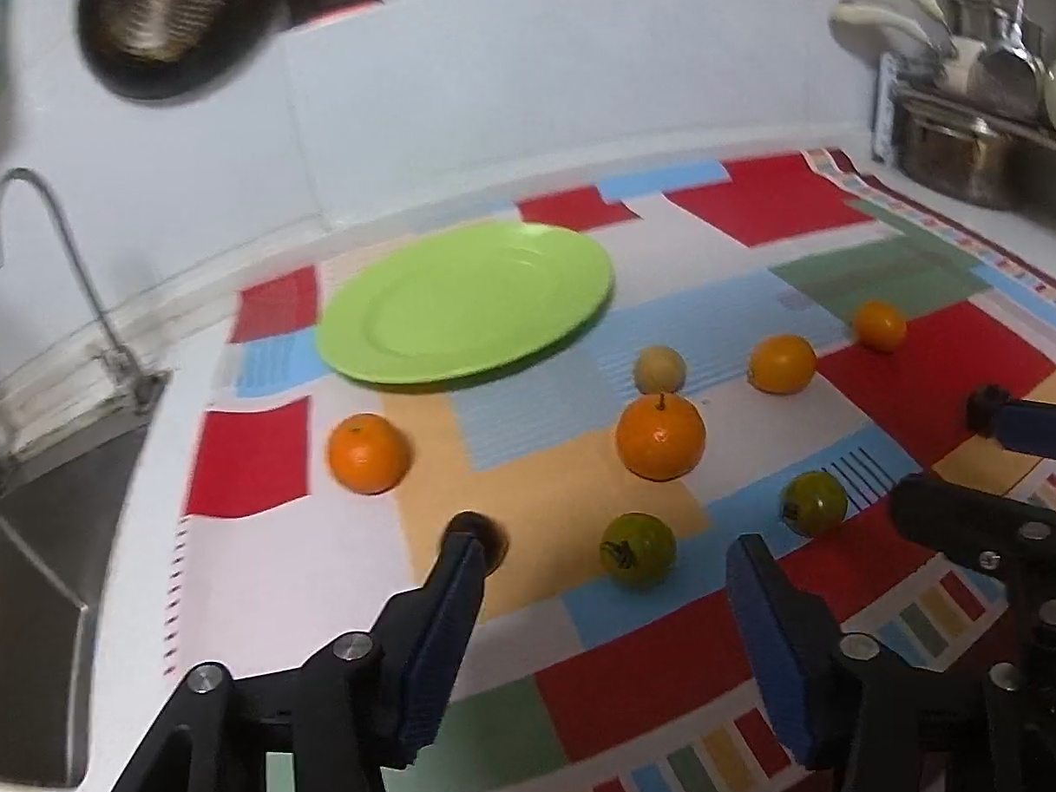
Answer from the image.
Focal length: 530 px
Pushing the green plate near x=473, y=298 to the green tomato near x=637, y=546 moves it, in depth from the camera, closer
If the green plate near x=473, y=298 were picked up and set down at the green tomato near x=637, y=546, it would have traveled across the image to the right.
The green tomato near x=637, y=546 is the target; the vertical direction the green plate near x=473, y=298 needs to travel in the image is down.
